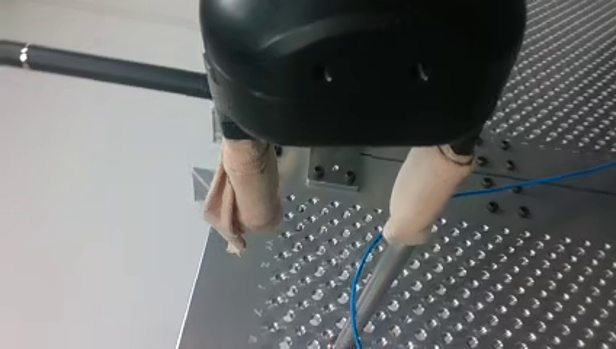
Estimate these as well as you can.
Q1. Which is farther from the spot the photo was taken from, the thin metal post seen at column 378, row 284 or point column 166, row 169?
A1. point column 166, row 169

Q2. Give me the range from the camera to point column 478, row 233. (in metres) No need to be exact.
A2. 0.40

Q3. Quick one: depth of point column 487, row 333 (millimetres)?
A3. 343

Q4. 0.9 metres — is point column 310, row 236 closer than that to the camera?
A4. yes

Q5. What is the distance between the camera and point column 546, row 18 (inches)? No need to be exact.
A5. 27

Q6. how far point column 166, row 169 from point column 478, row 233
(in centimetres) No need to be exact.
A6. 31

